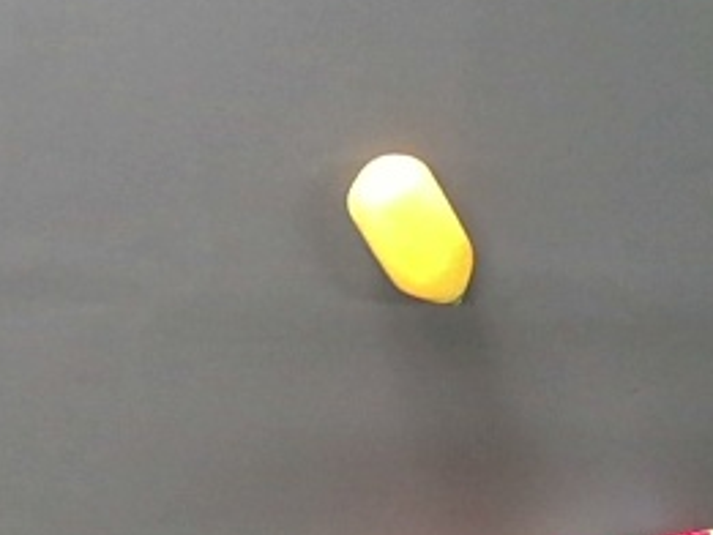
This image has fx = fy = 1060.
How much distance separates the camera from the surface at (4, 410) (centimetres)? 58.4 centimetres
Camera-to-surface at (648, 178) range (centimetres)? 59.7 centimetres
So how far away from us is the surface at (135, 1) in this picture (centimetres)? 55.2 centimetres
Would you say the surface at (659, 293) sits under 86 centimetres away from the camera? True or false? True
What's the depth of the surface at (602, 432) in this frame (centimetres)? 61.9 centimetres
